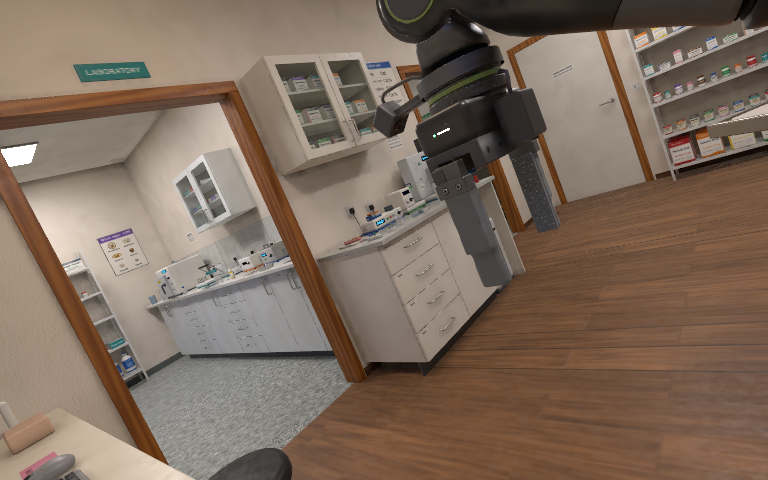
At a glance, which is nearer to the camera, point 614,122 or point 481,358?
point 481,358

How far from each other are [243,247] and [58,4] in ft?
10.17

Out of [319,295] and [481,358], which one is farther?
[319,295]

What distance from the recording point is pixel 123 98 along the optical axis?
83.59 inches

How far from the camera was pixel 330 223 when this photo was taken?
9.641 feet

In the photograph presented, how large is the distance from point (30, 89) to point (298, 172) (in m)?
1.42

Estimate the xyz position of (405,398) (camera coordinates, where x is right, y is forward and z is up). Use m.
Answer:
(0.125, 2.390, -0.923)

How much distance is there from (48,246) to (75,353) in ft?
1.58

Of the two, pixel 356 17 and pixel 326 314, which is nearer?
pixel 326 314

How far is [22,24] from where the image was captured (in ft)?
6.22

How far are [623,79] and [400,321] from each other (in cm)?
412.7

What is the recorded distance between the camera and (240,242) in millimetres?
4854

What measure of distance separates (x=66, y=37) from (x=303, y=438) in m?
2.46

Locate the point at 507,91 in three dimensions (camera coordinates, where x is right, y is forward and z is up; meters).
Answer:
(0.100, 0.332, 0.120)

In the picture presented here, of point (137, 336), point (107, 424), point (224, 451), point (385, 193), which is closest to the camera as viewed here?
point (107, 424)

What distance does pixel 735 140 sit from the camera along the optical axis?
4046 millimetres

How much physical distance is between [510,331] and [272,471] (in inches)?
73.61

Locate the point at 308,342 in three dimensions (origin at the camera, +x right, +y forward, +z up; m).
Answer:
(-0.655, 3.560, -0.889)

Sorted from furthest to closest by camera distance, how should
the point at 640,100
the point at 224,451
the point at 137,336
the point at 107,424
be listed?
the point at 137,336
the point at 640,100
the point at 224,451
the point at 107,424

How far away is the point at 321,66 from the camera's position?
274.5 centimetres

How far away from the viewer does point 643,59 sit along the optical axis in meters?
4.50

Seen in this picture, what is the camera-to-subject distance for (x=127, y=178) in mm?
6096

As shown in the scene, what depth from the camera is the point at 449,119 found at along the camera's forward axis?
28.6 cm
